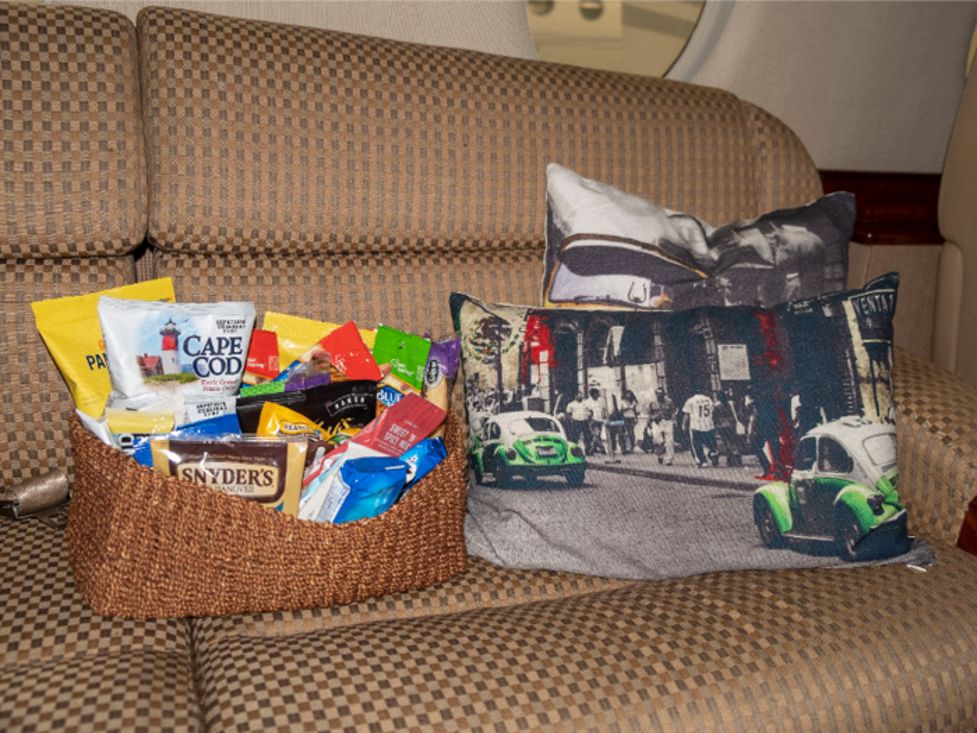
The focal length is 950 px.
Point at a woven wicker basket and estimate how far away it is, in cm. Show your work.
Position in the image: (249, 541)
Edge pixels: (67, 538), (464, 543)
Size in the image = √((464 − 67)² + (543 − 538)²) = 397 px
Actual size ≈ 38.5 cm
Distance from the camera = focal length × actual size / size in the image = 950 × 38.5 / 397 = 92.1 cm
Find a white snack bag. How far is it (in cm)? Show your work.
Position in the image: (176, 346)
Edge pixels: (105, 344), (246, 349)
Size in the image = √((246 − 105)² + (349 − 344)²) = 141 px
Actual size ≈ 15.0 cm
Distance from the camera = focal length × actual size / size in the image = 950 × 15.0 / 141 = 101.1 cm
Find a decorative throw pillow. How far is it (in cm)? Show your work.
Position in the image: (685, 437)
Edge pixels: (472, 437), (895, 437)
Size in the image = 895 − 472 = 423 px
Actual size ≈ 46.1 cm
Distance from the camera = focal length × actual size / size in the image = 950 × 46.1 / 423 = 103.5 cm
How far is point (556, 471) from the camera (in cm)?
103.5
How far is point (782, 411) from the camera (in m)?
1.037
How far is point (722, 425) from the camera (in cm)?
103.9
